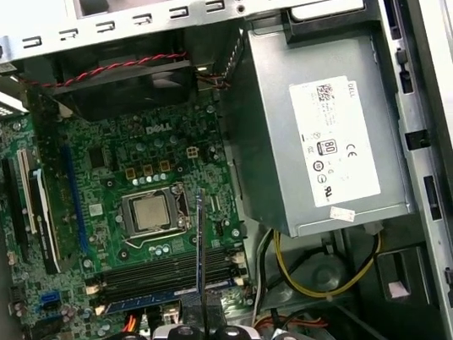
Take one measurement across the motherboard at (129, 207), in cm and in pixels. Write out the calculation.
Real size ≈ 24.2 cm
Endpoints: (2, 225), (232, 193)
Apparent size = √((232 - 2)² + (225 - 193)²) = 232 px
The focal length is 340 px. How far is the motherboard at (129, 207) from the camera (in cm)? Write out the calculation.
Distance = focal length · real size / apparent size = 340 · 24.2 / 232 = 35.5 cm
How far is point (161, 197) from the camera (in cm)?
34.5
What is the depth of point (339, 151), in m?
0.209
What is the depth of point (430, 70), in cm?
19.5
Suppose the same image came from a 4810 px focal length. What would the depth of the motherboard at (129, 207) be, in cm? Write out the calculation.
Distance = focal length · real size / apparent size = 4810 · 24.2 / 232 = 501.7 cm
